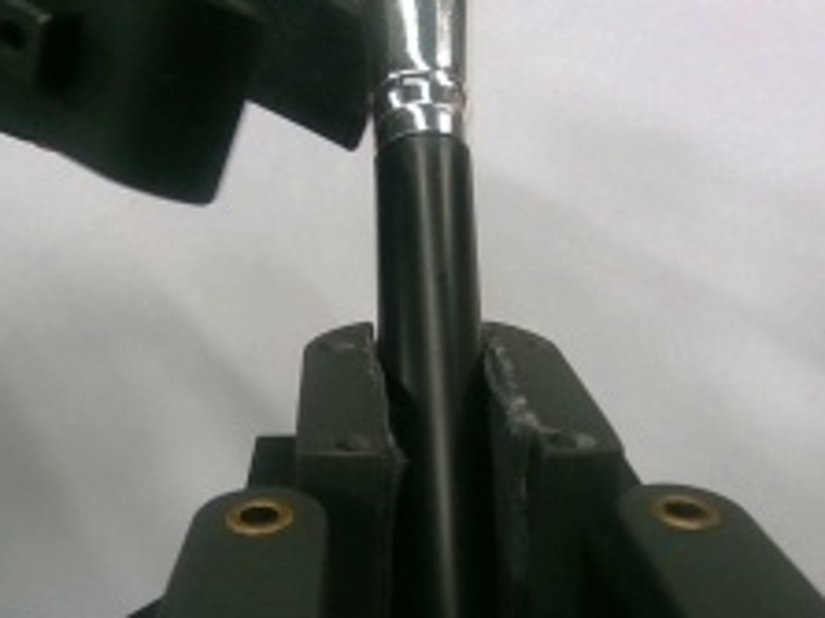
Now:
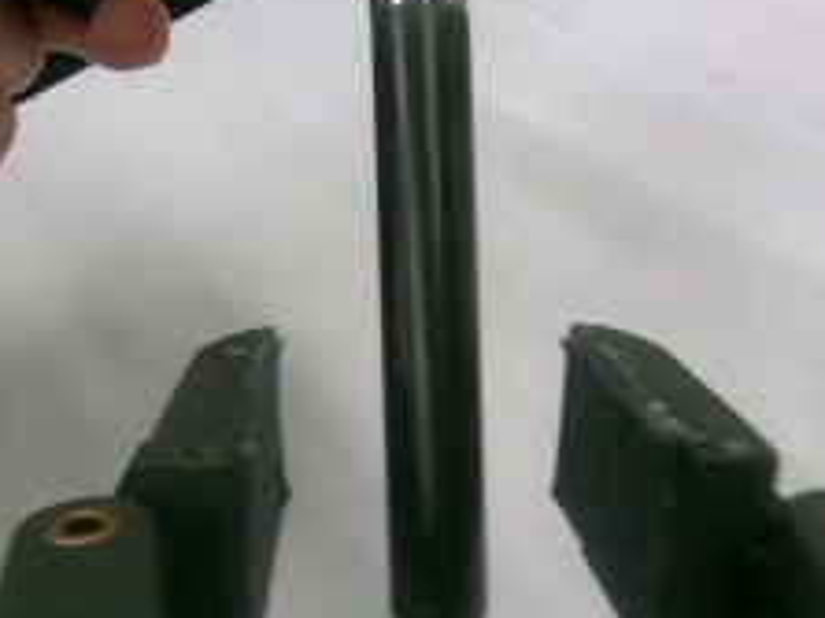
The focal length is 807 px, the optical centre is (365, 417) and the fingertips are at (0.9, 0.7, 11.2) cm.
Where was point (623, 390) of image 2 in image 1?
[498, 386]
